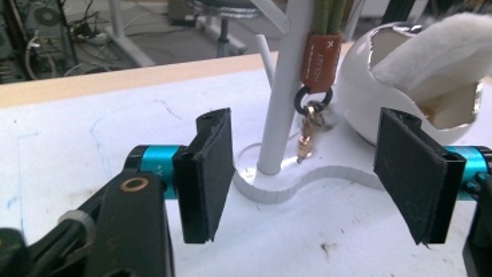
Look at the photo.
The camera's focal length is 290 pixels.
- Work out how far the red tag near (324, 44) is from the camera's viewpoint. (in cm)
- 16.5 cm
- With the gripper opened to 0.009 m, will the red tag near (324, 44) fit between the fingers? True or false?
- False
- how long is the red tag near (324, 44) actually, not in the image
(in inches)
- 1.4 in
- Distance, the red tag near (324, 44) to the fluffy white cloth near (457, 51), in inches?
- 4.6 in
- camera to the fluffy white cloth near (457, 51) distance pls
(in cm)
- 21.3 cm
